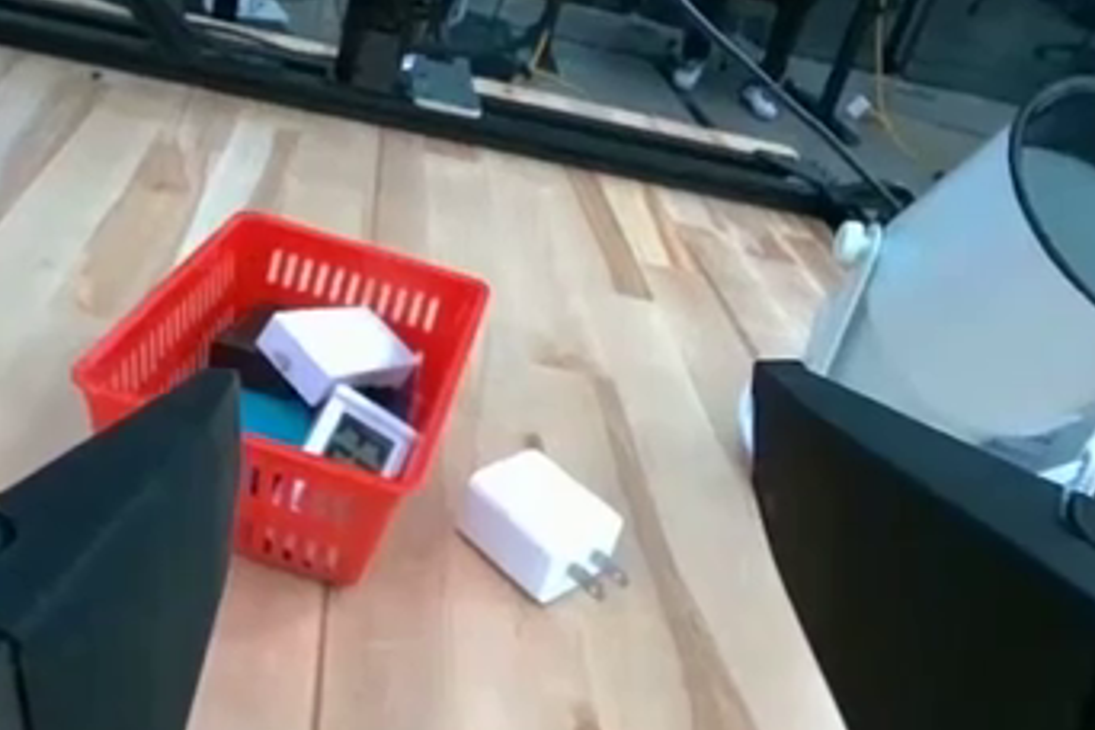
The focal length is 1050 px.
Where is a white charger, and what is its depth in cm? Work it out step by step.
Pixel: (542, 526)
Edge pixels: (482, 472), (603, 581)
Size in the image = sqrt((603 - 482)**2 + (581 - 472)**2) = 163 px
Physical size ~ 5.9 cm
Depth = focal length * physical size / size in the image = 1050 * 5.9 / 163 = 38.0 cm
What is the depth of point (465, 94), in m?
0.80
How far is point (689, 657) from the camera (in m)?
0.35
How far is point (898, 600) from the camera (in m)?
0.08
